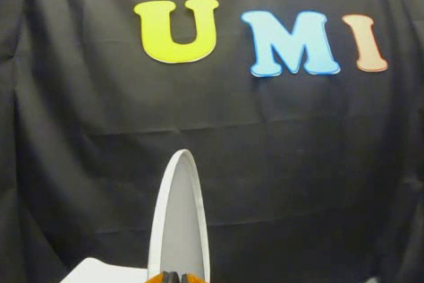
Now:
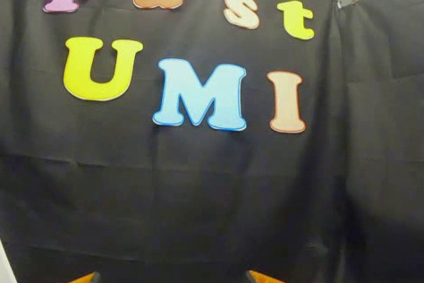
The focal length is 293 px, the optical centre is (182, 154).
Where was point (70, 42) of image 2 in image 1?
[138, 8]
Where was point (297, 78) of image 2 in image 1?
[369, 20]
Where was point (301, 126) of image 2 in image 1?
[384, 64]
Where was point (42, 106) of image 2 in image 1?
[127, 77]
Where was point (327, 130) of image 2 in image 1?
[404, 67]
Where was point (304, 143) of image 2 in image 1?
[390, 81]
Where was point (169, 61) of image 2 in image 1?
[250, 13]
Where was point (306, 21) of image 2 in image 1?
out of view
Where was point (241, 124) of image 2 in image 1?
[335, 67]
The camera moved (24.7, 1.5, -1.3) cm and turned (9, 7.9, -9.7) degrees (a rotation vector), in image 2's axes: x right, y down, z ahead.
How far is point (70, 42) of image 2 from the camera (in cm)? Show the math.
In image 1: (138, 8)
Lens distortion: too large to triangulate
Estimated depth: about 105.5 cm
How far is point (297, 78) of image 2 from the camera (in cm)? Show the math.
In image 1: (369, 20)
Lens distortion: too large to triangulate
Estimated depth: about 113.2 cm
